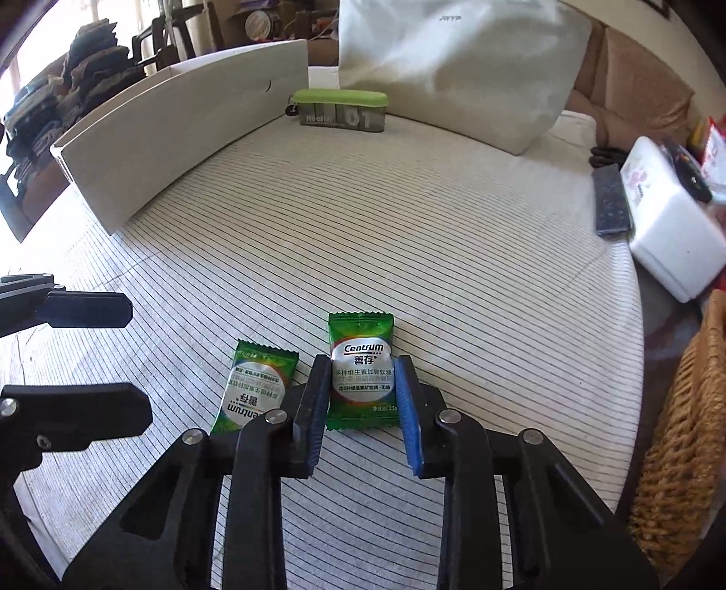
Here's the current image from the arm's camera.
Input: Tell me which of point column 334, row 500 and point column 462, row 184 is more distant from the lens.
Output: point column 462, row 184
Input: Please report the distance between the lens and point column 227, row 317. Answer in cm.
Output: 14.6 cm
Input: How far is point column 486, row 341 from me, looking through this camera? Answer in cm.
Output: 13.7 cm
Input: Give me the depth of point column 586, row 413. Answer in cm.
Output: 10.9 cm
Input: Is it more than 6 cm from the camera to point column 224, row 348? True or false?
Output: true
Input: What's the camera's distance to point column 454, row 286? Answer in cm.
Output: 15.7 cm
